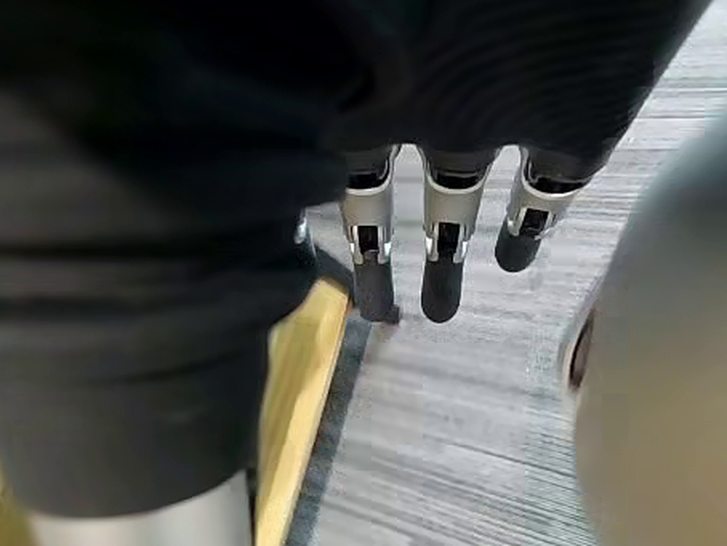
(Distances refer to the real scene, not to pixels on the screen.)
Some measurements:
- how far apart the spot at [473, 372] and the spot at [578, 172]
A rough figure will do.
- Approximately 55 centimetres.
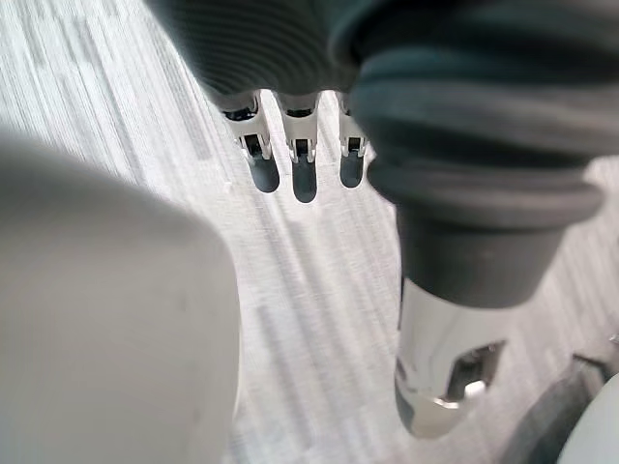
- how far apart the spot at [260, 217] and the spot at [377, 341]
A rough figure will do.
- Approximately 41 centimetres.
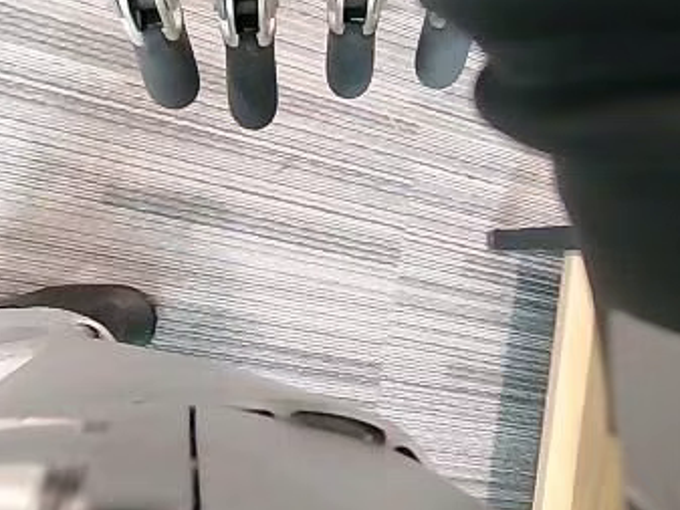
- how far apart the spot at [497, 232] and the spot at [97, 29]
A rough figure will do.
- Approximately 45 centimetres.
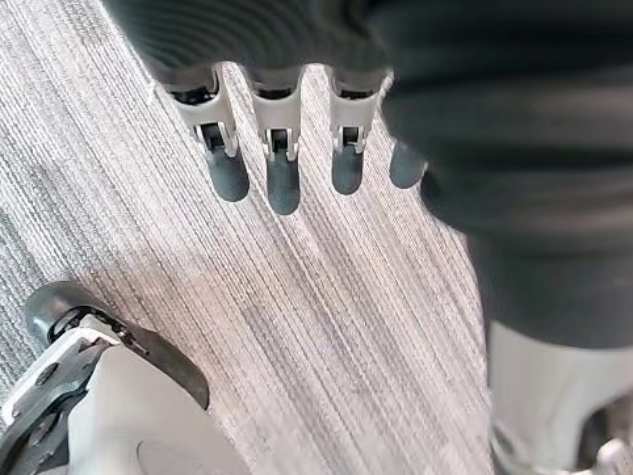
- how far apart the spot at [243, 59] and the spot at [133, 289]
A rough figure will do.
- Approximately 37 centimetres.
